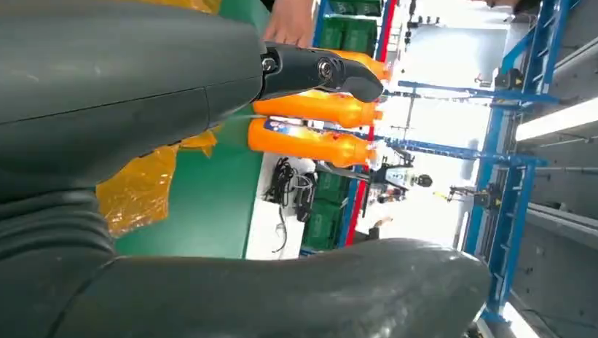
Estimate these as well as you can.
What is the depth value of pixel 359,116? Answer: Roughly 21.4 inches.
In terms of distance to the camera, which is greater: pixel 363,175 or pixel 403,173? Answer: Pixel 403,173.
Which is the more distant of pixel 104,195 and pixel 333,138? Answer: Pixel 333,138.
Depth of pixel 357,154 from the viewer? Answer: Roughly 23.7 inches.
From pixel 104,195, how far is pixel 363,175? Answer: Roughly 83.2 inches.
